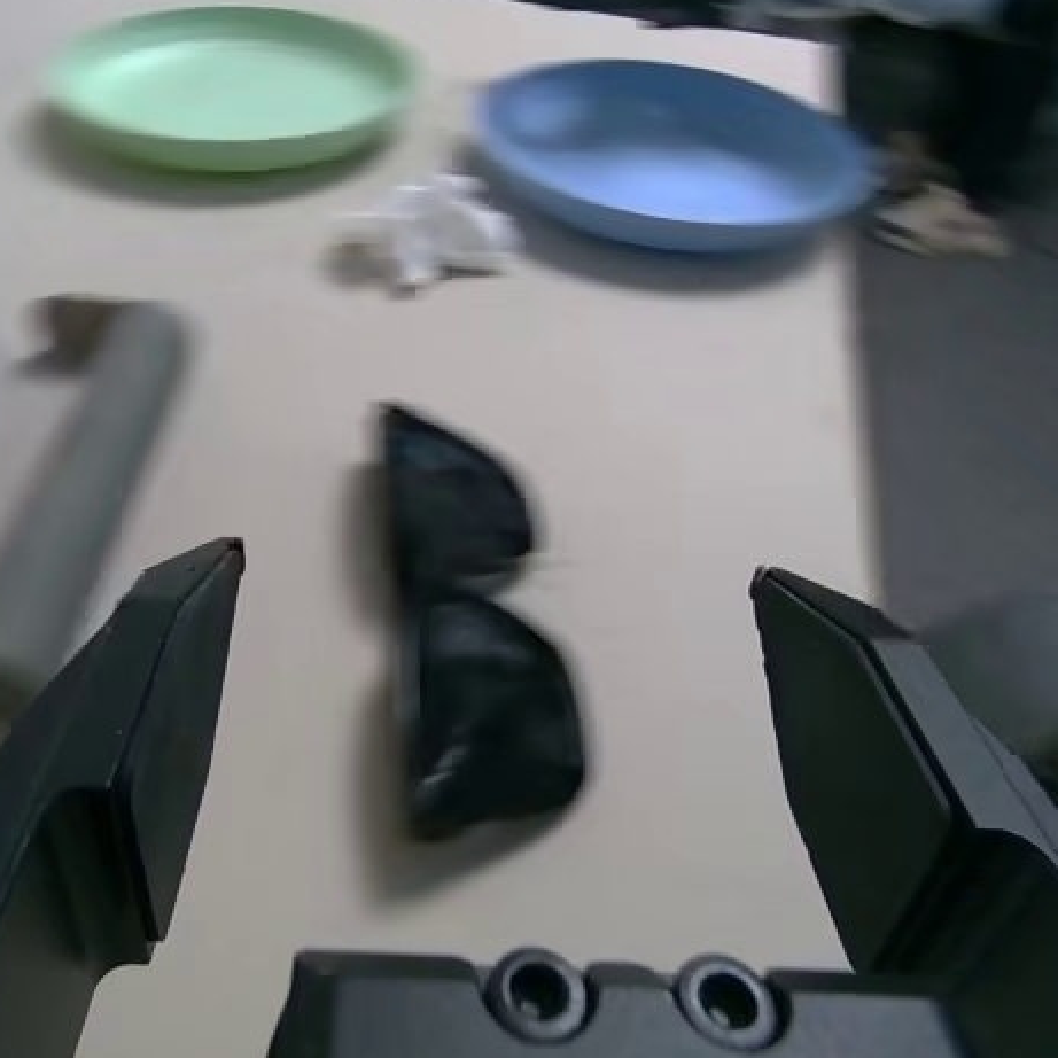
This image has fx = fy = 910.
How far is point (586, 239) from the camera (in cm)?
41.0
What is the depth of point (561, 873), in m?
0.221
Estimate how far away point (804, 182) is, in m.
0.444
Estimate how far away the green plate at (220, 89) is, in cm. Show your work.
Real span ≈ 18.0 cm
Endpoints: (49, 89), (411, 89)
Span in pixels = 411 - 49 = 362 px
Depth = focal length × real span / span in pixels = 910 × 18.0 / 362 = 45.2 cm
